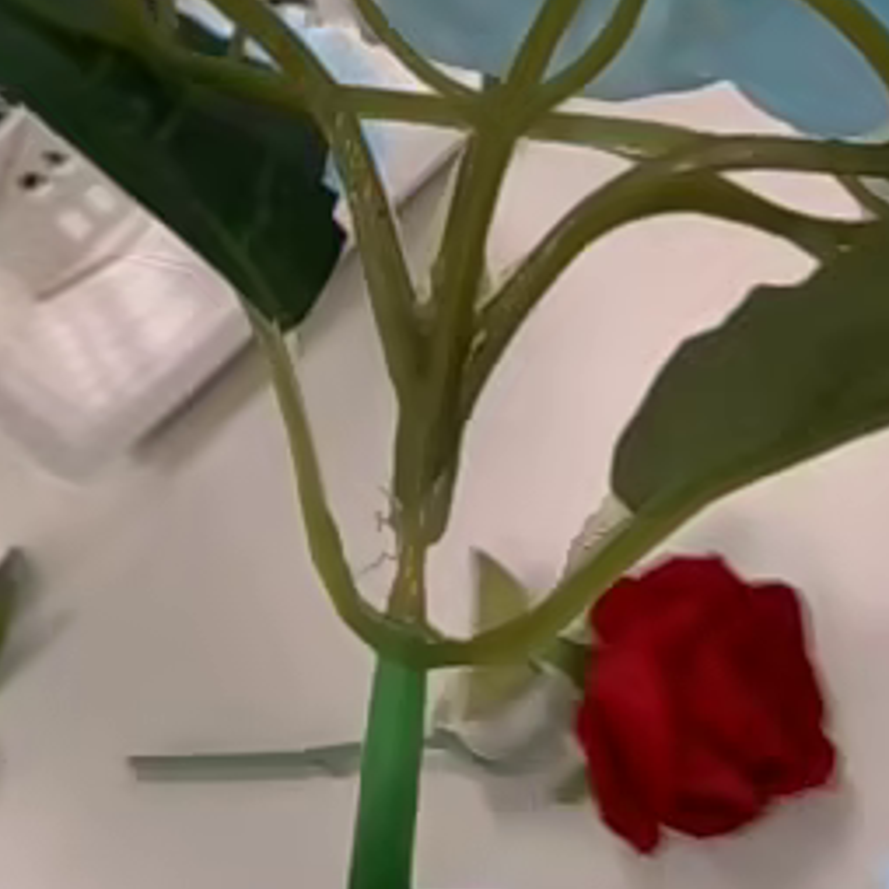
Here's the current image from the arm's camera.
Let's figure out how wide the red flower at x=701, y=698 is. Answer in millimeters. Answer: ~76 millimeters
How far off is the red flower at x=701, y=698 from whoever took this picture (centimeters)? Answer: ~39.2 centimeters
